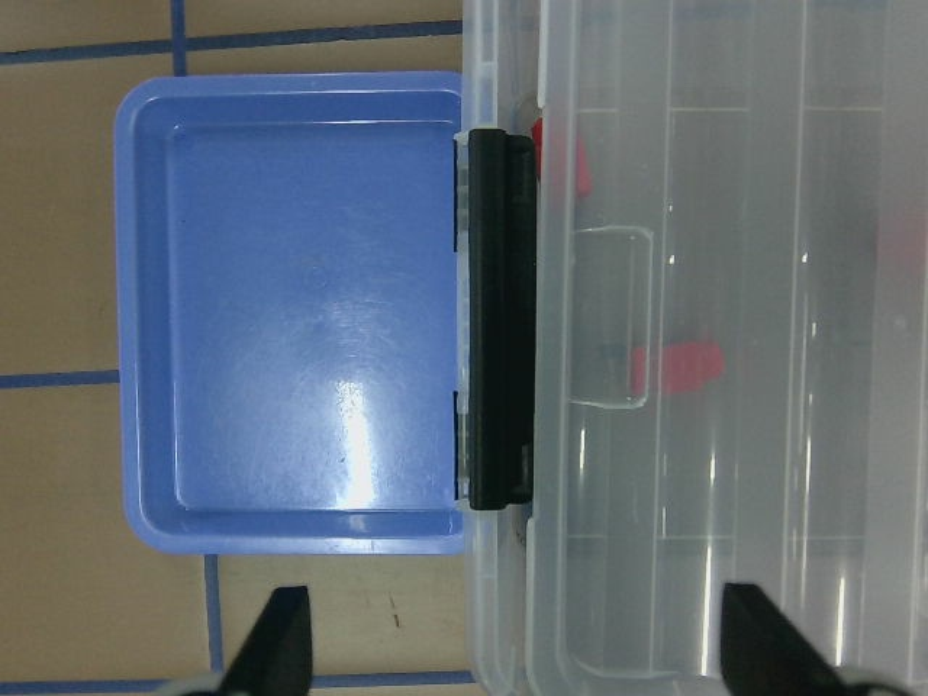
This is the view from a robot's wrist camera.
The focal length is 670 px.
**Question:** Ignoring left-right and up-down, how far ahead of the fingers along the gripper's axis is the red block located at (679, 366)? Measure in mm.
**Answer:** 170 millimeters

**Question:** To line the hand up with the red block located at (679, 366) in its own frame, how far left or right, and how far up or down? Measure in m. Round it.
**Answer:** right 0.09 meters / up 0.03 meters

